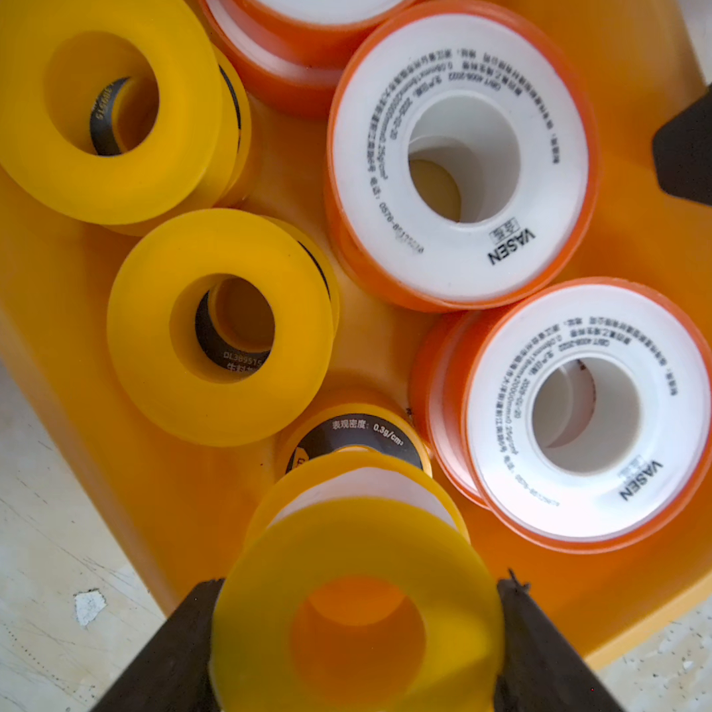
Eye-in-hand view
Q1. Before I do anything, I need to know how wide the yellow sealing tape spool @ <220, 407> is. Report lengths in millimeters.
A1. 57

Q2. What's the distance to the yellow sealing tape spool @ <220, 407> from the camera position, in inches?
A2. 4.6

